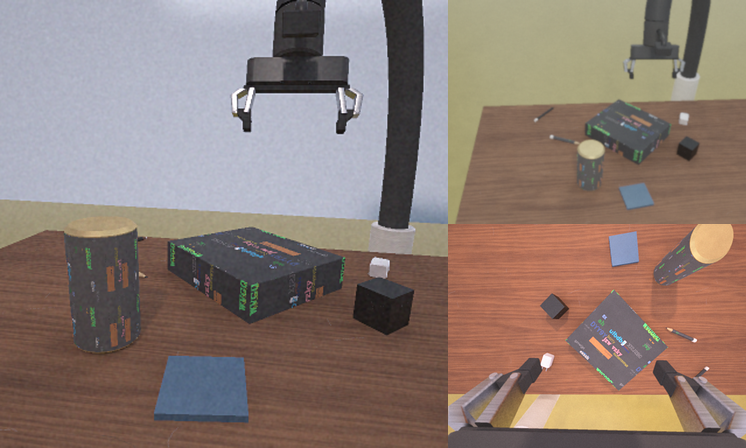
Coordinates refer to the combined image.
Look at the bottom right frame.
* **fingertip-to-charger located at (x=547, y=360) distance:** 9.9 inches.
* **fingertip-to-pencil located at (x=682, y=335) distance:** 12.3 inches.
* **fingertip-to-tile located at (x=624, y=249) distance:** 12.2 inches.
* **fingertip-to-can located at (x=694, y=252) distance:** 9.2 inches.
